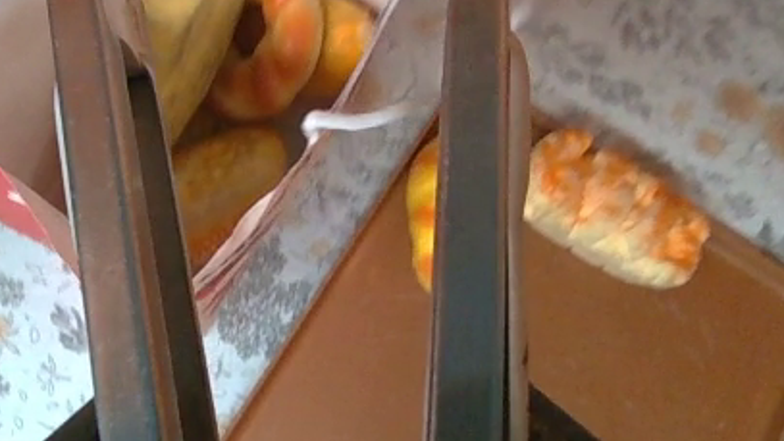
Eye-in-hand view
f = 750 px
- From the fingertips, how far forward (along the gripper axis) is the tray at pixel column 686, row 376?
- around 26.7 cm
- The bun at pixel column 592, row 203 within 25 cm of the fingers' ends? True or false?
- false
- Is the tray at pixel column 686, row 376 to the gripper's left or to its right?
- right
